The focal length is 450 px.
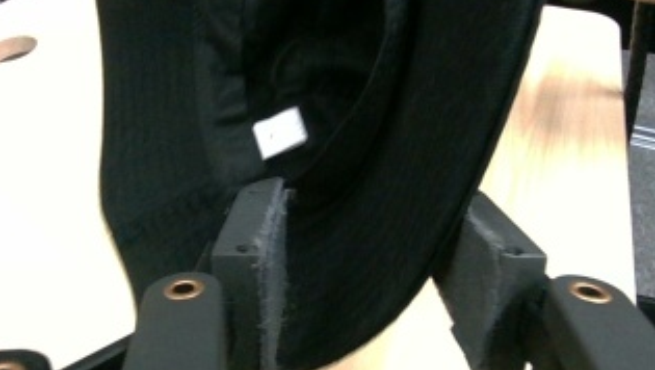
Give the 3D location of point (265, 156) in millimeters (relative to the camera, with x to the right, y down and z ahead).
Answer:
(-23, -11, 169)

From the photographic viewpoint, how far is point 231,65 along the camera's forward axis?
0.552 feet

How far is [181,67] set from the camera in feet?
0.530

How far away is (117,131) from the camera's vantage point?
16.1 cm

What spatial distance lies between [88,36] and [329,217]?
40.4cm

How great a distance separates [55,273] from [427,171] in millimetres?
239

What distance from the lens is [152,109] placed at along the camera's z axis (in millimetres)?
162

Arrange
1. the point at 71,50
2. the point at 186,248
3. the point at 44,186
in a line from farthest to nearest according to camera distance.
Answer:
the point at 71,50, the point at 44,186, the point at 186,248

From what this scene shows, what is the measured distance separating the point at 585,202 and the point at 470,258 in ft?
0.779

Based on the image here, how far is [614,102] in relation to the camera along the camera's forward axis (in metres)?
0.346

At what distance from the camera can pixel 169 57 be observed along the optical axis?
16.0 cm

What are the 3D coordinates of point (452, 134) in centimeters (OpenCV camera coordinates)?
(2.4, -1.0, 8.8)

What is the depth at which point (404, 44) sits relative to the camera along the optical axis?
9.9cm

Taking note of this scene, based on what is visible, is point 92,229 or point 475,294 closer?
point 475,294

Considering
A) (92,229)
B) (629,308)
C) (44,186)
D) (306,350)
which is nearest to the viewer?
(629,308)

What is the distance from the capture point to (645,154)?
3.985ft

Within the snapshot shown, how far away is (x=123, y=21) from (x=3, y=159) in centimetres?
22.9

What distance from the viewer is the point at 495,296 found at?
2.96 inches

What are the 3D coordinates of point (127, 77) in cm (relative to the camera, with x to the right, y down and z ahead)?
(-7.1, -3.8, 15.9)

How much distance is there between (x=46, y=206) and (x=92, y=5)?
28.1cm

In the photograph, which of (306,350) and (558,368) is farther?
(306,350)
